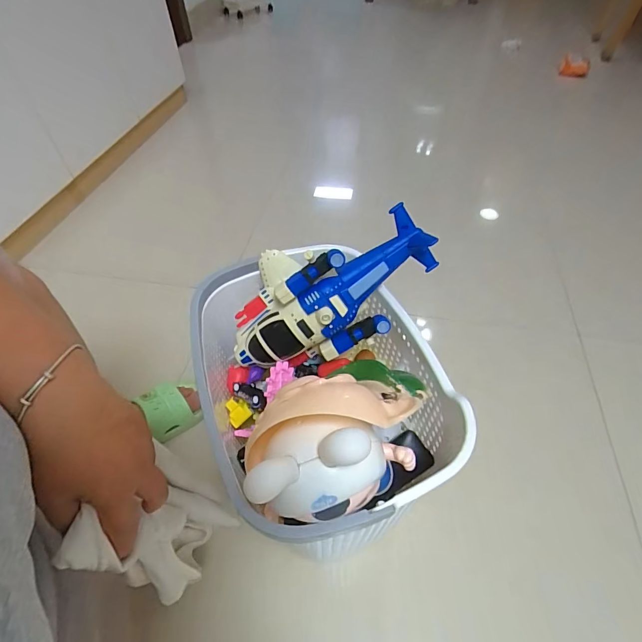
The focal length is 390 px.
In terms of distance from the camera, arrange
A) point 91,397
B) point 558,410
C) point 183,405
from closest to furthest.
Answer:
point 91,397 < point 183,405 < point 558,410

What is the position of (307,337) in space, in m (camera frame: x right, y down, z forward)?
(-0.017, 0.021, 0.481)

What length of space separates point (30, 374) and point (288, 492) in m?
0.191

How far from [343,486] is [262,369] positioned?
27.1 centimetres

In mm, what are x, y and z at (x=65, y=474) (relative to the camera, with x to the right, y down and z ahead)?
(-167, 101, 256)

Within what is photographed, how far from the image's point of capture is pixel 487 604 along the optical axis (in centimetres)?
70.7

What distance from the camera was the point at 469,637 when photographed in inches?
26.61

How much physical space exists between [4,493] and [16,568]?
0.038m

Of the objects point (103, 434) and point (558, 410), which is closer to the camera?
point (103, 434)

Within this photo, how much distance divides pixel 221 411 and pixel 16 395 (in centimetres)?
26.7

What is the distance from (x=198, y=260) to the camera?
45.62 inches

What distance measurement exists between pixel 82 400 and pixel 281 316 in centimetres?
25.2

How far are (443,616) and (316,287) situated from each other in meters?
0.657

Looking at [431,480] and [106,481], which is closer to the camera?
[106,481]

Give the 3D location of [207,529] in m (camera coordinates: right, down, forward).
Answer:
(-0.154, 0.284, 0.530)

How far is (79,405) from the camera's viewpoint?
262 mm

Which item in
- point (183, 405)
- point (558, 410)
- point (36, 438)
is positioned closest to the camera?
point (36, 438)

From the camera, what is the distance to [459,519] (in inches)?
31.91

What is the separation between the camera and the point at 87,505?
277 millimetres

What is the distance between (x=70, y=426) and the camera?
25.6cm

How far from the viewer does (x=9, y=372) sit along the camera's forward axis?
24.7cm

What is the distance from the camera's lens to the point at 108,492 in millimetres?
268
